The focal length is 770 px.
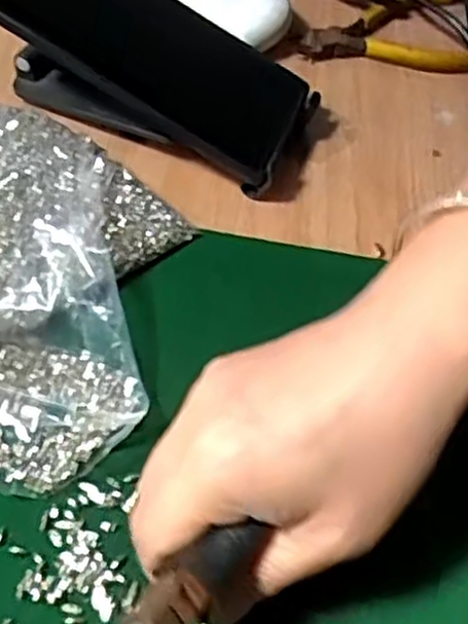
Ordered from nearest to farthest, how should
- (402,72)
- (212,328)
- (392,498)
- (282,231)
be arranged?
(392,498) → (212,328) → (282,231) → (402,72)

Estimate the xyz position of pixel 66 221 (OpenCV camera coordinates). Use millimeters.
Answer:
(-72, -39, 326)

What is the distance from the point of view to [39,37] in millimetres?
339

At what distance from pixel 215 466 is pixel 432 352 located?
0.070m

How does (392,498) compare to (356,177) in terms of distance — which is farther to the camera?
(356,177)

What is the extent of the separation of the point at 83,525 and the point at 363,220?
0.193 meters

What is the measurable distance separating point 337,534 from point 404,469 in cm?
2.6

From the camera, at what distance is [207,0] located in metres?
0.433

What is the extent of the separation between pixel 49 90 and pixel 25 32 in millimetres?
57

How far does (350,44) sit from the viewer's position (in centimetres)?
44.4

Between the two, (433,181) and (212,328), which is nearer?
(212,328)

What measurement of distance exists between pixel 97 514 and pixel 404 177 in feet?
0.747

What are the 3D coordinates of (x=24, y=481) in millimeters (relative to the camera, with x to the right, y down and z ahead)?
(-77, 61, 287)

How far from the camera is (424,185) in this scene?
396mm

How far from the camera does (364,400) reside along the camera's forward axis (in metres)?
0.228

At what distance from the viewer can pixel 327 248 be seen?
0.367 m

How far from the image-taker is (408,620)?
281 millimetres

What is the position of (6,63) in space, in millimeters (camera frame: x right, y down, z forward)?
(-125, -137, 403)

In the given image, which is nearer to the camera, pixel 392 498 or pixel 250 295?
pixel 392 498

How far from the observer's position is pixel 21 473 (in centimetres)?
28.8

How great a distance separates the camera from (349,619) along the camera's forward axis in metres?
0.279

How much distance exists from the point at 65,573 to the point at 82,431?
5.0 centimetres

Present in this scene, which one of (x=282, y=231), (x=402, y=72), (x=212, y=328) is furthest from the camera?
(x=402, y=72)
